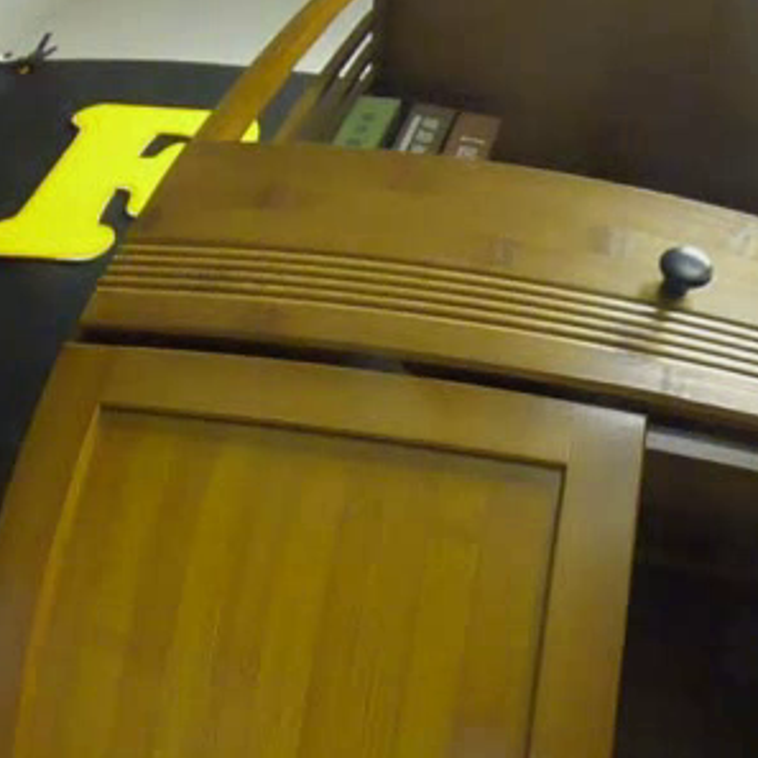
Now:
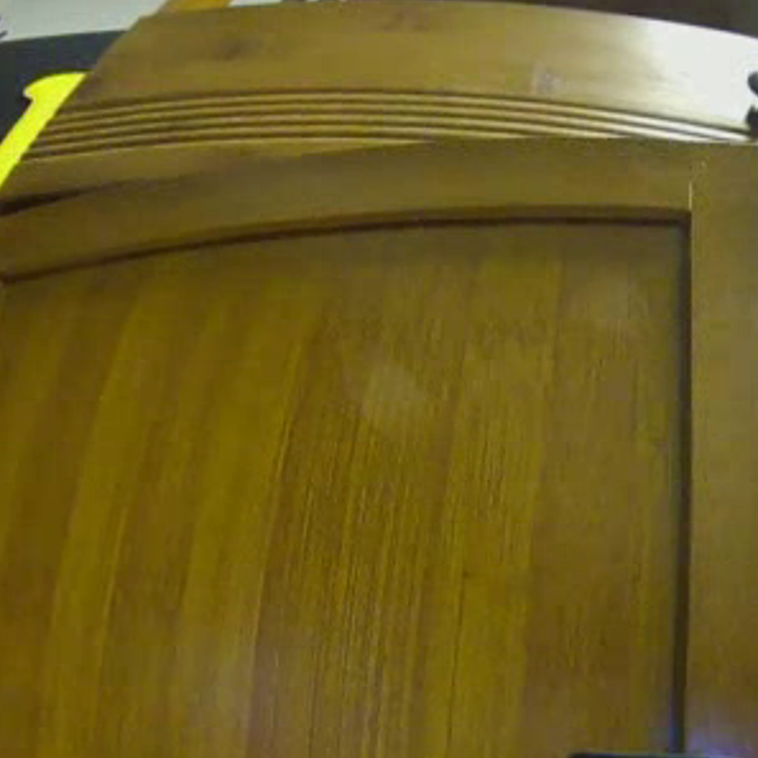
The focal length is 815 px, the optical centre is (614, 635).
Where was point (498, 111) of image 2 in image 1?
[465, 284]
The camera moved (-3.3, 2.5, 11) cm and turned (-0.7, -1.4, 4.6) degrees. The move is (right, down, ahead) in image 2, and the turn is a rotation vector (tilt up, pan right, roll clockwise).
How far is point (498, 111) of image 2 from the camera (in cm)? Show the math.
Same point in image 1: (465, 284)
Lens distortion: too large to triangulate
Estimated depth ≈ 22.1 cm
